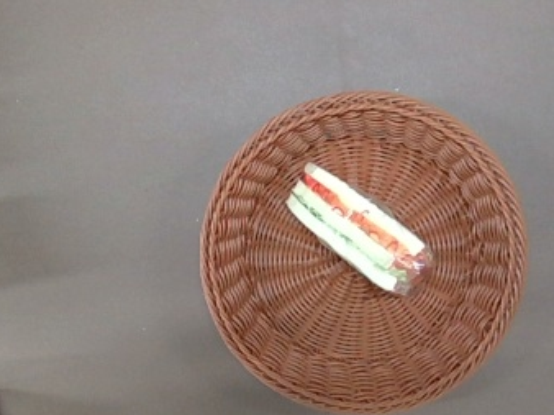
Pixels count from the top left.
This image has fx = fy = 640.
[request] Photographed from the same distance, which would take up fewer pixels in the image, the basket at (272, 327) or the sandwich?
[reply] The sandwich.
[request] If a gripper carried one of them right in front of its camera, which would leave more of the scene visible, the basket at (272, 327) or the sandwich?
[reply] The sandwich.
